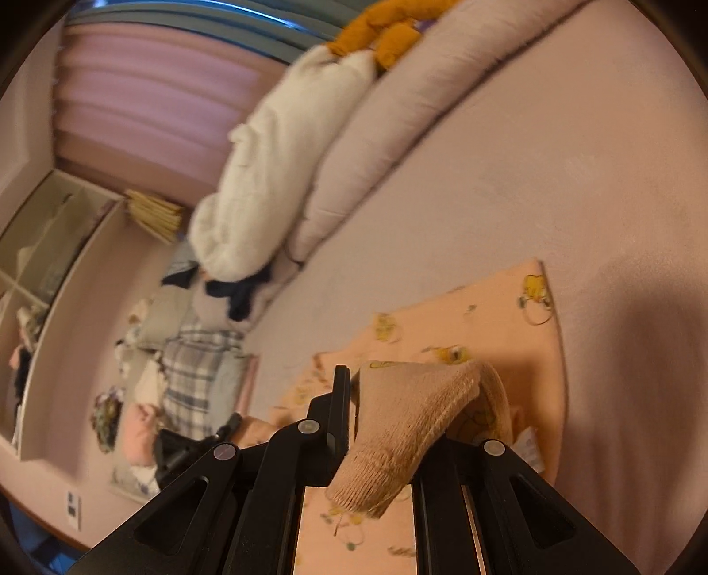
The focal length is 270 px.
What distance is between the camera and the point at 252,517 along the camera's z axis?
0.044 m

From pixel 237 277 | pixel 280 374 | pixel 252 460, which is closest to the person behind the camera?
pixel 252 460

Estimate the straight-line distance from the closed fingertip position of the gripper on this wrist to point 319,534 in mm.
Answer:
134

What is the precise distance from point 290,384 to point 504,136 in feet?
1.103

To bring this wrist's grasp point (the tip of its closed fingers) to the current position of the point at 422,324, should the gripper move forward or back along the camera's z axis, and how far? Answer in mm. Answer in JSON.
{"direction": "forward", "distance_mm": 26}

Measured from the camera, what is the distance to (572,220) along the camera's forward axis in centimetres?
9.0

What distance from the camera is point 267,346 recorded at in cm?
51.5

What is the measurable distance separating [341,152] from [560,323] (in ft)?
1.020

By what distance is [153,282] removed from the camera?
1115 mm

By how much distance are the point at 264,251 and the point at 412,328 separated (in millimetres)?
340

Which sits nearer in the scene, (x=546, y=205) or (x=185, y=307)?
(x=546, y=205)

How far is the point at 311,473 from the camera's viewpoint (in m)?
0.069

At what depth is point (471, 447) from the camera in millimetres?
70

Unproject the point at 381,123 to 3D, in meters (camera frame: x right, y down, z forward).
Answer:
(0.032, -0.196, 0.249)

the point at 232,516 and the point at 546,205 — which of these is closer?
the point at 232,516

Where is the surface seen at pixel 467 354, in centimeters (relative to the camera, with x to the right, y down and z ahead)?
(5.4, 2.4, 11.9)

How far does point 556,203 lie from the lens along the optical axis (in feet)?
0.329

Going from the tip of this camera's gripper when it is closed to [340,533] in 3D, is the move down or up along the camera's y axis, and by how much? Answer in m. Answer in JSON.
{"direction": "down", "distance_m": 0.111}

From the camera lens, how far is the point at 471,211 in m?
0.156

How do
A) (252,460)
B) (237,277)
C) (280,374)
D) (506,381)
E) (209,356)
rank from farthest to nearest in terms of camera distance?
(209,356), (237,277), (280,374), (506,381), (252,460)

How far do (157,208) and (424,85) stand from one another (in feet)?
4.331

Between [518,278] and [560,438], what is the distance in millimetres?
69

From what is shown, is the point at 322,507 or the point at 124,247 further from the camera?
the point at 124,247

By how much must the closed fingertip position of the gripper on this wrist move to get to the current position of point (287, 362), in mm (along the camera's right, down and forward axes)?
(-92, 46, 235)

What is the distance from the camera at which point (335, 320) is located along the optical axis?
0.898 feet

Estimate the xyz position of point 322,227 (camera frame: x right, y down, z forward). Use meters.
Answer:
(-0.044, -0.112, 0.386)

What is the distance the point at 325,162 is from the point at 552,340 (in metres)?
0.345
